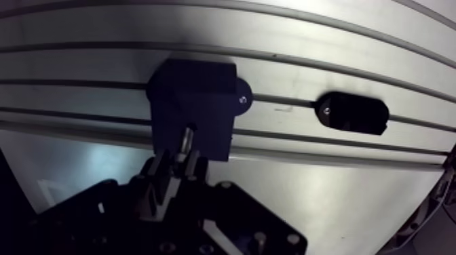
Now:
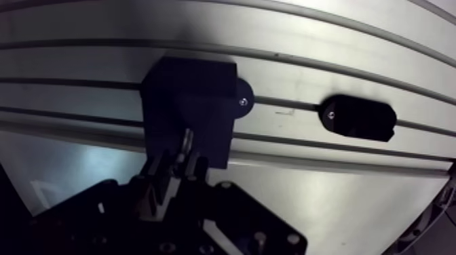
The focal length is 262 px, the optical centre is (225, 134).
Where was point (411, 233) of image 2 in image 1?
[409, 227]
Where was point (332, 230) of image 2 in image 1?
[331, 224]
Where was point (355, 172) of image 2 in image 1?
[352, 166]
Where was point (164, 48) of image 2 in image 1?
[168, 50]
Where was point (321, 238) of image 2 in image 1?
[321, 232]
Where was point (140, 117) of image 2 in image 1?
[147, 116]
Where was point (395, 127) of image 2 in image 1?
[388, 122]
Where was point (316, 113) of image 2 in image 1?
[313, 109]
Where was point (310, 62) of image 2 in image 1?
[306, 62]
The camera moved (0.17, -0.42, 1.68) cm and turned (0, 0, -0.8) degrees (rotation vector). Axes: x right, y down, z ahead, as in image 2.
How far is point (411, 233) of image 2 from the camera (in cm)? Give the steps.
Match in image 1: (409, 227)
Lens distortion: too large to triangulate
Depth ≈ 41.2 cm
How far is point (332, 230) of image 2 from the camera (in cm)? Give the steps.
Match in image 1: (331, 224)
Lens distortion: too large to triangulate
Depth ≈ 40.5 cm
